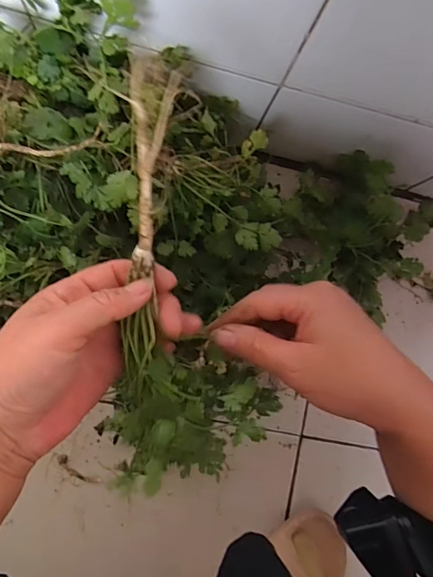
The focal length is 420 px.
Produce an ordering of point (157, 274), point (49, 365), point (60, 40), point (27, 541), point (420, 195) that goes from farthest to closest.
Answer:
point (420, 195) → point (27, 541) → point (60, 40) → point (157, 274) → point (49, 365)

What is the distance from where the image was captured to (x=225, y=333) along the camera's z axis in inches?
10.48

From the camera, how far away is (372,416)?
0.738 feet

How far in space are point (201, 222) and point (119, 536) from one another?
34.2cm

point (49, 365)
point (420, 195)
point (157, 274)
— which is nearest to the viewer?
point (49, 365)

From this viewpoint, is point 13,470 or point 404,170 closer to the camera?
point 13,470

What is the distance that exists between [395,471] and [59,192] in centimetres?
32.5

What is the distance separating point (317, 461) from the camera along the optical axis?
0.486 m

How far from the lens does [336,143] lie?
433mm

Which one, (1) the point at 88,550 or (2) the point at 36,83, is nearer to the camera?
(2) the point at 36,83

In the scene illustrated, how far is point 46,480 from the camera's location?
1.426ft

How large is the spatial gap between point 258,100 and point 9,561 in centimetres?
51.4

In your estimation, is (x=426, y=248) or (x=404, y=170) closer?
(x=404, y=170)

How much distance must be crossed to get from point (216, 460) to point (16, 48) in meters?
0.368

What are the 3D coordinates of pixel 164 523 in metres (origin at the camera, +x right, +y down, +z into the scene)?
(-0.056, 0.252, 0.451)

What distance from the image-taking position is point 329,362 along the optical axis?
229 millimetres

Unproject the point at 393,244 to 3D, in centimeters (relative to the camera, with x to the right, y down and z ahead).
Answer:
(20.8, -5.2, 49.2)

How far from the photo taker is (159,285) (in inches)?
9.65

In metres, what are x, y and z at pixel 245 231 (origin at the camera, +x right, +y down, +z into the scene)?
(0.024, -0.048, 0.352)

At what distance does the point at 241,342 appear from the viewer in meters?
0.260

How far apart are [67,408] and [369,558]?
0.628 ft

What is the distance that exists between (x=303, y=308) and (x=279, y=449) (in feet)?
0.936

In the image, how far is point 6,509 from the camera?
21.8 centimetres
